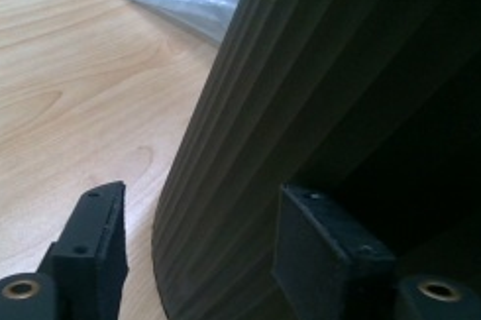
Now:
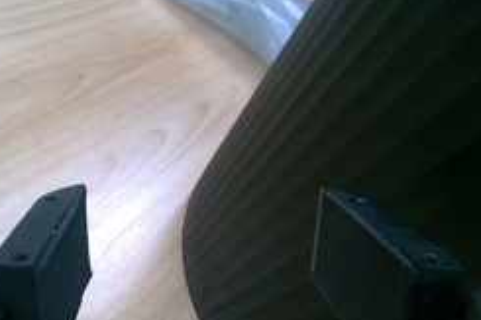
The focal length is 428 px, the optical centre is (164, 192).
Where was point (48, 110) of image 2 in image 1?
[21, 131]
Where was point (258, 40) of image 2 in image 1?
hidden
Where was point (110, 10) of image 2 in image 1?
[90, 25]
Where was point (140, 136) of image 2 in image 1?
[126, 154]
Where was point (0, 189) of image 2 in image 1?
out of view
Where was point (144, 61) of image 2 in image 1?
[128, 75]
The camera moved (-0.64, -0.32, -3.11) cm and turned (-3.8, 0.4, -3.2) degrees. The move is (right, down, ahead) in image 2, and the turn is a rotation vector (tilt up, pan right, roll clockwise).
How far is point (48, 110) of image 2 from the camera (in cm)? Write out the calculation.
In image 1: (21, 131)
Lens distortion: small
With the camera's turn undone = (21, 131) rotated by (3.8, -0.4, 3.2) degrees = (20, 93)
Parallax in x = 20 - 48 = -28 px
Pixels from centre = 20 - 164 = -144 px
Depth = (focal length * move right - pixels from centre * move ahead) / parallax = (428 * (-0.64) - (-144) * (-3.11)) / (-28) = (-273.92 - 447.84) / (-28) = -721.76 / (-28) = 25.8 cm
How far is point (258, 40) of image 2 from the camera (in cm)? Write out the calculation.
In image 1: hidden, so can't triangulate
Depth ≈ 34.3 cm
